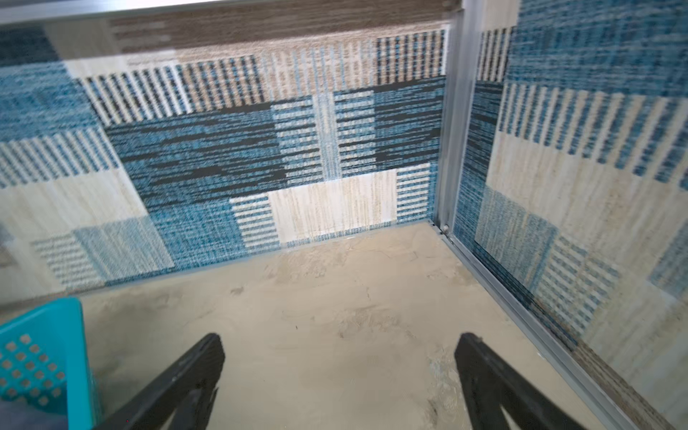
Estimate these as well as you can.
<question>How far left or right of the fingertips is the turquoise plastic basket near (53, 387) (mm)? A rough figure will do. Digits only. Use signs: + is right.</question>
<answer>-331</answer>
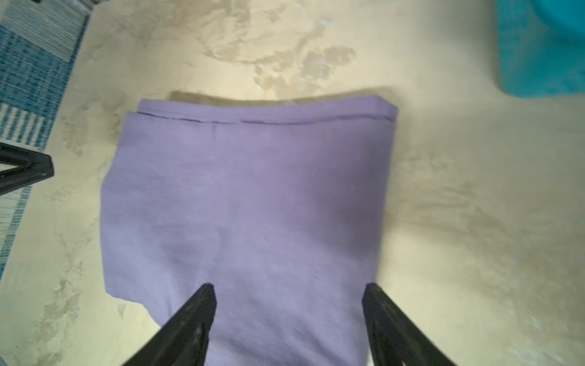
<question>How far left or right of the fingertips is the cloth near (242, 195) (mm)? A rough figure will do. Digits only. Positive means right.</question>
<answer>-48</answer>
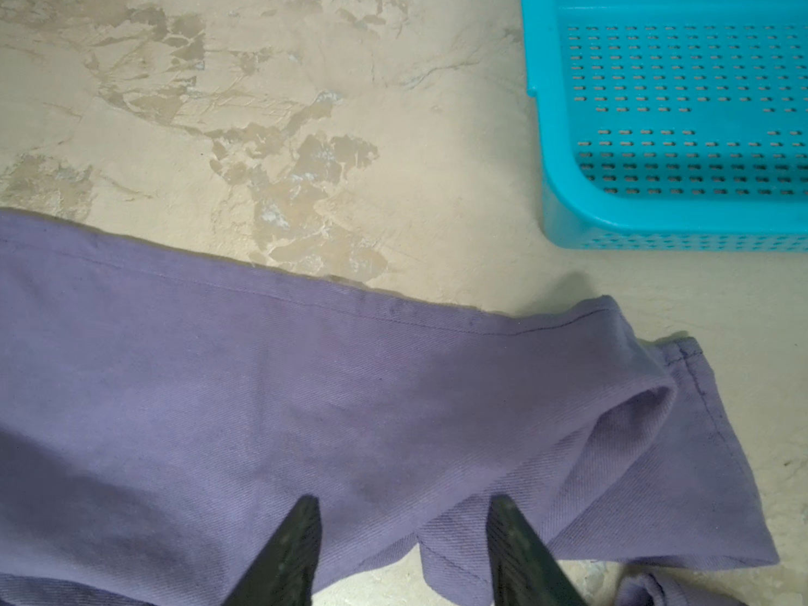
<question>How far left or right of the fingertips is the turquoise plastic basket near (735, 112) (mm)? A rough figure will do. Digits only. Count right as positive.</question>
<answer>246</answer>
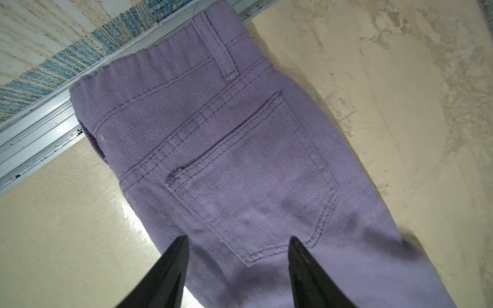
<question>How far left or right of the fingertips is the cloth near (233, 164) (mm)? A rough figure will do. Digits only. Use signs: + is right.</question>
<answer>-6</answer>
